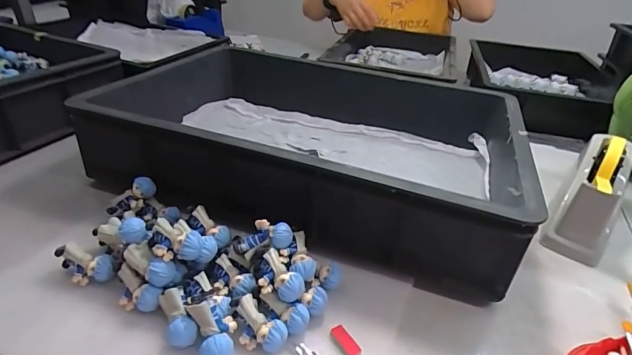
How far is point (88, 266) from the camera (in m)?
0.397
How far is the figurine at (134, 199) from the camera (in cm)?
48.9
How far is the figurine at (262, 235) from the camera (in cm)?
41.1
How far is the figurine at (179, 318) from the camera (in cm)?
36.6
